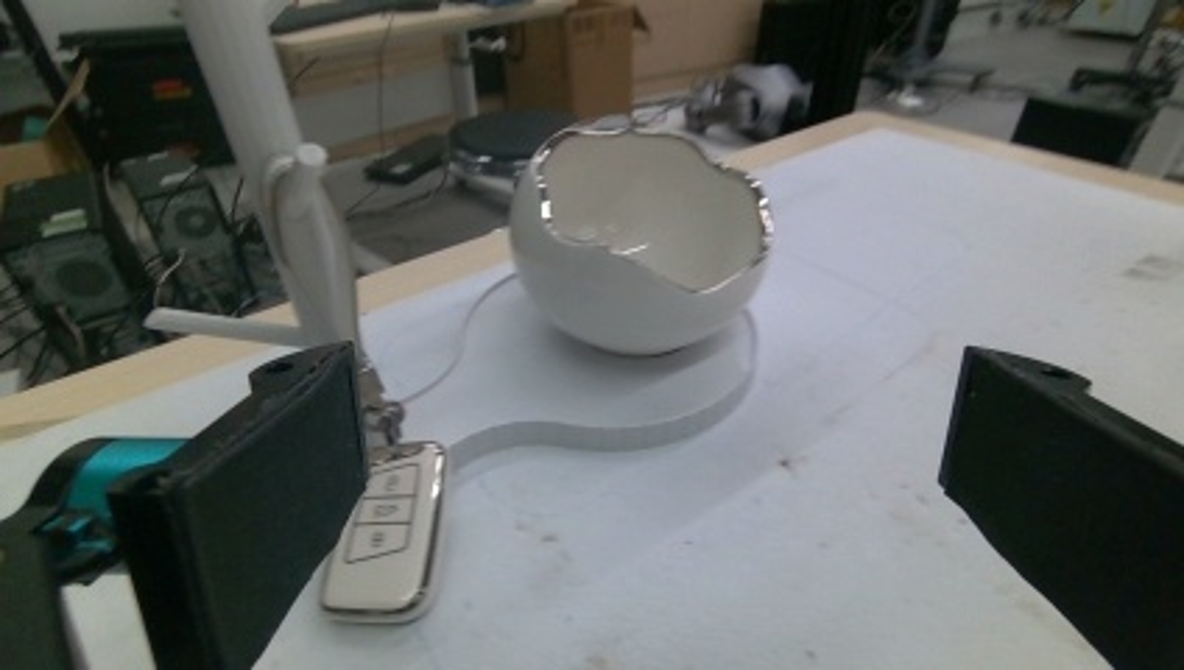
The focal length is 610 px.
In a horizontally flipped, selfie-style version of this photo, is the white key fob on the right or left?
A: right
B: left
A
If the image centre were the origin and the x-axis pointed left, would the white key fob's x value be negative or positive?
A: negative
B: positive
B
